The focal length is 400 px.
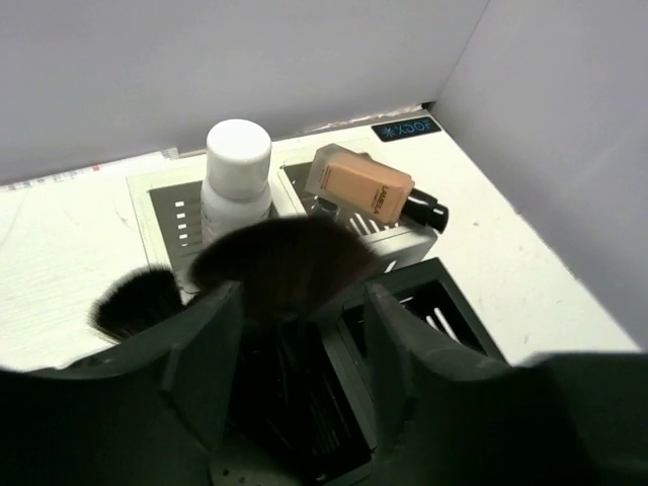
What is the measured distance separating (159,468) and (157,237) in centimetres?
17.3

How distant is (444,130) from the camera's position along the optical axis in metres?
0.58

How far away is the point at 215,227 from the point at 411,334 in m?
0.18

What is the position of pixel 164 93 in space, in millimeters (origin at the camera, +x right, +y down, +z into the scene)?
(-156, -157, 405)

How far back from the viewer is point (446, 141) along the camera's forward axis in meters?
0.57

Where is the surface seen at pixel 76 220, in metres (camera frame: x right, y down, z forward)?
(-0.228, -0.025, 0.375)

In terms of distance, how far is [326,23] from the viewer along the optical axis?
42.8 centimetres

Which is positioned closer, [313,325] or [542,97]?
[313,325]

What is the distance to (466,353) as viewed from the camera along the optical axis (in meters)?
0.08

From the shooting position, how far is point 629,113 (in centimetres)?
41.7

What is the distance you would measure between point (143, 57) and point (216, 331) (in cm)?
34.2

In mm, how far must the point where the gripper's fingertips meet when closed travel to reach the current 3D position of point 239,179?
95

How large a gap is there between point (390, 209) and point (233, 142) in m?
0.11

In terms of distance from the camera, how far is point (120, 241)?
37.2cm

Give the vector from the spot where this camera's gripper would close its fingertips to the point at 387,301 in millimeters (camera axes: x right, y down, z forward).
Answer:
(27, 0, -28)

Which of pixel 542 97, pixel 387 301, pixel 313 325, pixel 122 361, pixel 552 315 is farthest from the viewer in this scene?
pixel 542 97

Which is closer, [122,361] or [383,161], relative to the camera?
[122,361]

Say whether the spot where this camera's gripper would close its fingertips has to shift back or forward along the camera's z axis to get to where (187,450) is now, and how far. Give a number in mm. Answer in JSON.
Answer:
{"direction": "back", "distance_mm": 55}

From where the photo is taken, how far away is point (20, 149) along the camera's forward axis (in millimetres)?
377

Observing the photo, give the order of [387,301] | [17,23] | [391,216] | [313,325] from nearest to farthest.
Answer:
1. [387,301]
2. [313,325]
3. [391,216]
4. [17,23]

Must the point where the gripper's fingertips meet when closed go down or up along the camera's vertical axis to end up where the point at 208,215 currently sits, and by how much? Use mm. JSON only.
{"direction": "up", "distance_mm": 37}

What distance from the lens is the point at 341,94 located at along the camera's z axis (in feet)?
1.72

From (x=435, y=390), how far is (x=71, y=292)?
35.5 centimetres

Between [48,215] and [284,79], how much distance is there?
0.29 metres

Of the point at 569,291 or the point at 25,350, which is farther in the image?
the point at 569,291

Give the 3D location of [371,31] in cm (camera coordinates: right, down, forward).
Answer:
(6.5, -25.4, 46.6)

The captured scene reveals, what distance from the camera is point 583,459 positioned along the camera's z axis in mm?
34
